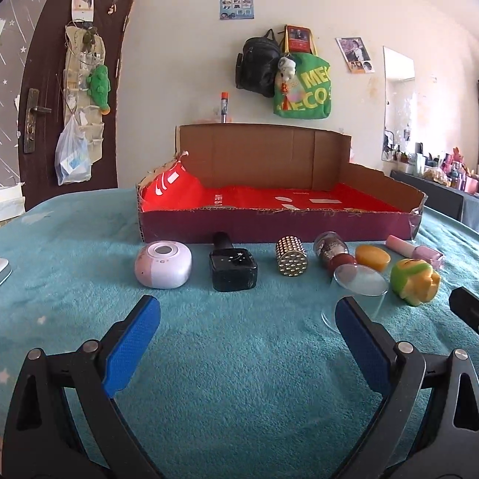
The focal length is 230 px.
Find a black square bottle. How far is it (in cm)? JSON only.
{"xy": [233, 269], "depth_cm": 16.2}
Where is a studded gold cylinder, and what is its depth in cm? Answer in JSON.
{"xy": [292, 256], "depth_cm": 18.2}
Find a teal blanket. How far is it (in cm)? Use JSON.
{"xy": [241, 369], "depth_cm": 10.3}
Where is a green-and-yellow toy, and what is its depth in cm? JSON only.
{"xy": [415, 282], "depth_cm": 13.5}
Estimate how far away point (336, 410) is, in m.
0.08
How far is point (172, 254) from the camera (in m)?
0.17
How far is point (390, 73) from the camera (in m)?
1.04
